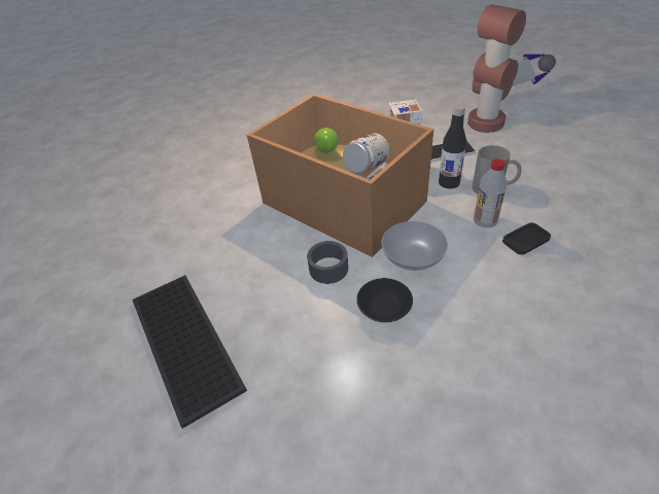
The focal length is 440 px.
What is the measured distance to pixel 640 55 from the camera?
174.2cm

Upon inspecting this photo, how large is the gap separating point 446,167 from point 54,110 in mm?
1618

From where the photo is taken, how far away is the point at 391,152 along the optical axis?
1.169 metres

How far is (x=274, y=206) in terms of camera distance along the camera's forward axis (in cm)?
122.6

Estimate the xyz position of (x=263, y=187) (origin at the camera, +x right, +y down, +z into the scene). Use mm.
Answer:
(-182, -162, 1206)

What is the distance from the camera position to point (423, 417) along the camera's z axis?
779 mm

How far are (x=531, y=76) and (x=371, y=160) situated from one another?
2.745 feet

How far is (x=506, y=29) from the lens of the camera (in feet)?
3.917

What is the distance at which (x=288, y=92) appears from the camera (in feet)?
5.776

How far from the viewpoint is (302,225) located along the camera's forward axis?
1.174m

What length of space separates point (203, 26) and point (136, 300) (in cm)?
198.1

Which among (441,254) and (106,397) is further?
(441,254)

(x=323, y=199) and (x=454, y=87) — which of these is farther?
(x=454, y=87)

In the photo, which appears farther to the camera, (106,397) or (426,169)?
(426,169)

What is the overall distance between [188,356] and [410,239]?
0.576 m

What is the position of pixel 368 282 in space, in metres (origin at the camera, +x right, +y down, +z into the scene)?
(0.086, 0.079, 0.975)

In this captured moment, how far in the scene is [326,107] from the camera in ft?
4.014

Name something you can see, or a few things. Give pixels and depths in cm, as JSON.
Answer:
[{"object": "keyboard", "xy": [187, 351], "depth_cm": 90.1}, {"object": "bottle", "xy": [490, 196], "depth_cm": 104.2}, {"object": "bowl", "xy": [414, 245], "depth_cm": 108.1}]
